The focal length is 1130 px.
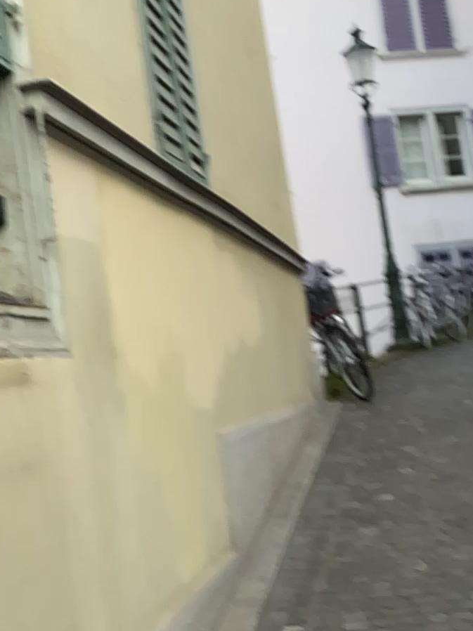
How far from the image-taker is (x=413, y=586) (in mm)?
4526

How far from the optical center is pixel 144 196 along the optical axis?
4.41 metres

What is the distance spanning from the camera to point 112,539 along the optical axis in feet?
10.9

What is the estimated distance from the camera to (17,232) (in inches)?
122

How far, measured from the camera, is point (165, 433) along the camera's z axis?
4133 mm
